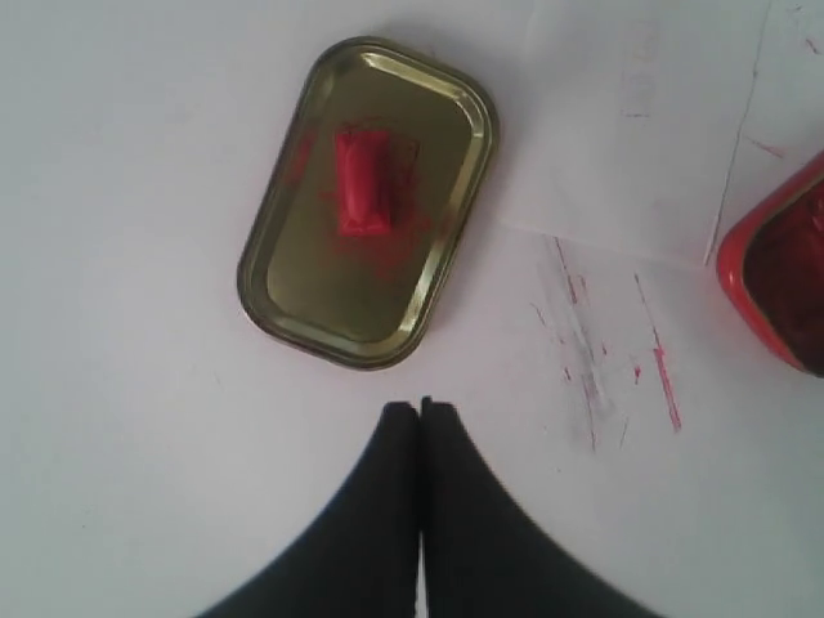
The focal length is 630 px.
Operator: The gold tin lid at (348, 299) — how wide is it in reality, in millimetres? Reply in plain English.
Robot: I'd estimate 85 mm.
